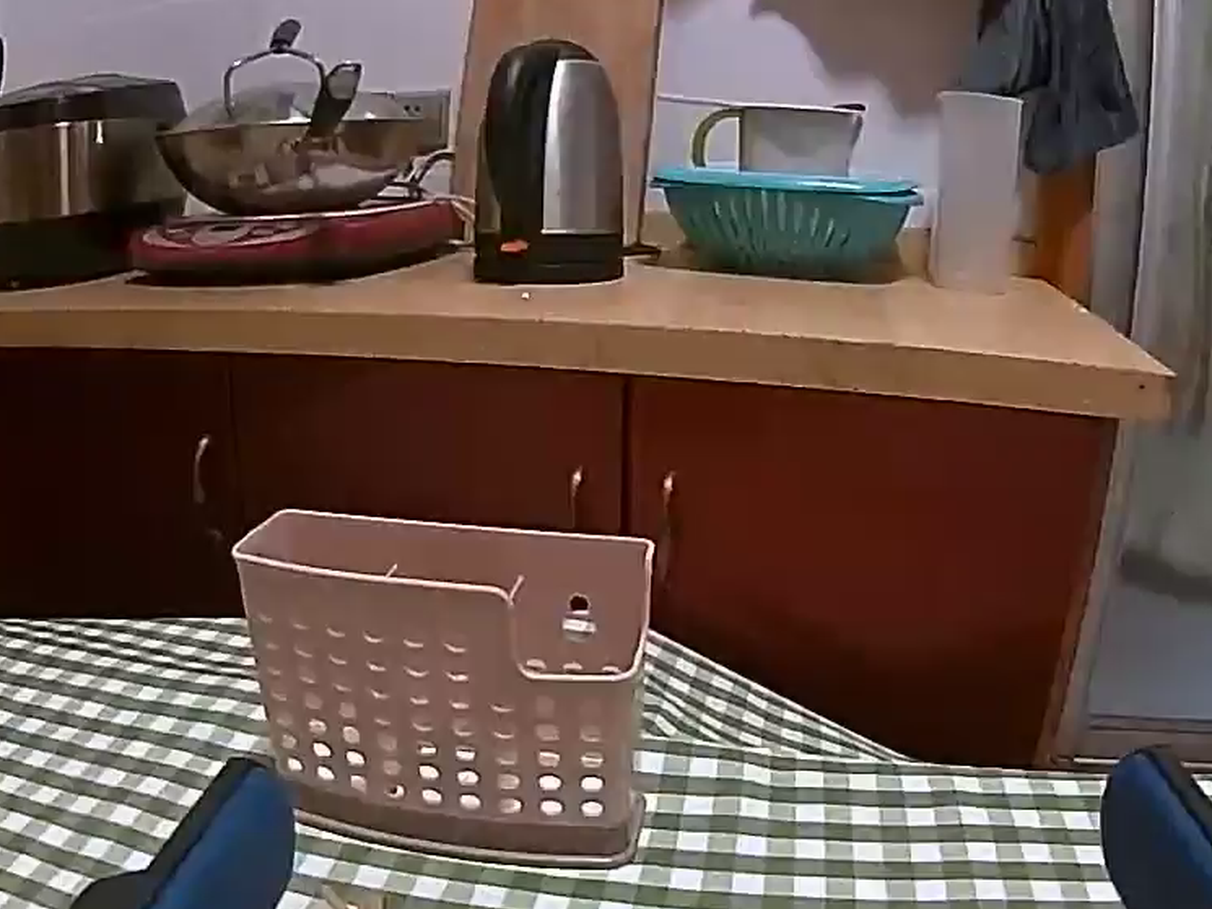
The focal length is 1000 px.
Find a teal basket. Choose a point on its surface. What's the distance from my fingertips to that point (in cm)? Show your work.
Where the fingertips would meet: at (698, 766), depth: about 12.9 cm
Teal basket: at (742, 220), depth: about 99.9 cm
Forward = object depth - fingertip depth = 99.9 - 12.9 = 87.0 cm
Right of the fingertips: about 5.2 cm
Down from the fingertips: about -31.4 cm
Straight-line distance = sqrt(forward^2 + right^2 + down^2) = sqrt(87.0^2 + 5.2^2 + (-31.4)^2) = 92.6 cm
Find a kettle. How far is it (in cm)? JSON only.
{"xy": [552, 205], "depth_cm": 89.0}
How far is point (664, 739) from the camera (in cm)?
54.7
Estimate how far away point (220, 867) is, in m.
0.09
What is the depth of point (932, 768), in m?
0.54
